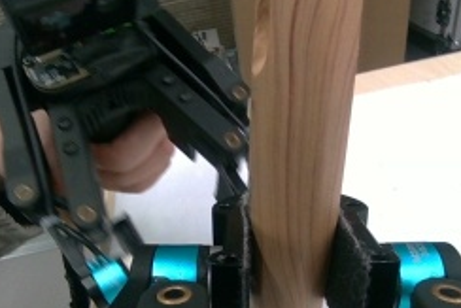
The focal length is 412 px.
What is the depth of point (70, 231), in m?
0.144
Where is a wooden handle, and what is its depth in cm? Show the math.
Location: (297, 176)
Edges: (249, 183), (340, 186)
Apparent span = sqrt((340 - 249)**2 + (186 - 183)**2) = 91 px
True span ~ 1.9 cm
Depth = focal length * true span / apparent span = 412 * 1.9 / 91 = 8.6 cm
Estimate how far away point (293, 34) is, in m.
0.070
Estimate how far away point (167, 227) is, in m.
0.348
